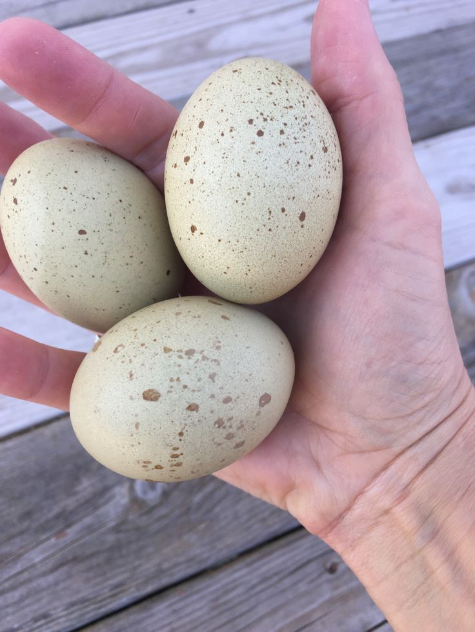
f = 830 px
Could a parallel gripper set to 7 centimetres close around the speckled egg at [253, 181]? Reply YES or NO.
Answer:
YES.
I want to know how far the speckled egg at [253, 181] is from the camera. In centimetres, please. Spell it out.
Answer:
Nineteen centimetres.
